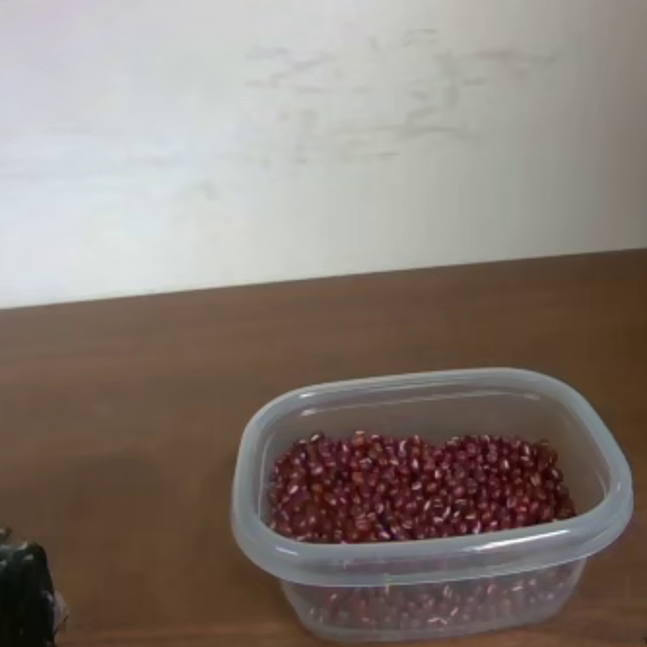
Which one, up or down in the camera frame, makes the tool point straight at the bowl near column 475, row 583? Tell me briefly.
Move the hand down.
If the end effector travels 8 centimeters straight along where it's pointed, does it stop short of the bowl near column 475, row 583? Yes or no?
yes
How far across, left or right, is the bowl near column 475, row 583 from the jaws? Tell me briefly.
From here, 4.2 centimeters to the right.
